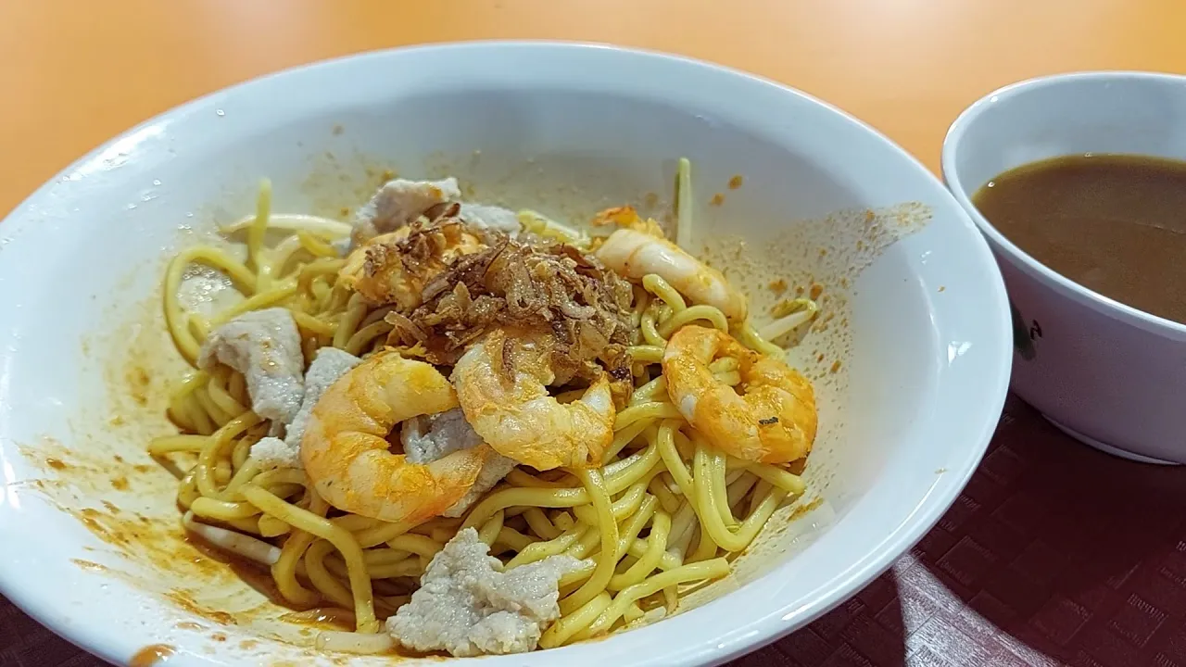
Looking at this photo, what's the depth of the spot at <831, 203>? 269 mm
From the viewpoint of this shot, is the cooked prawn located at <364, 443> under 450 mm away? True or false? true
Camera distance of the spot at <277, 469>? 241 mm
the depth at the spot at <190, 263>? 281 mm
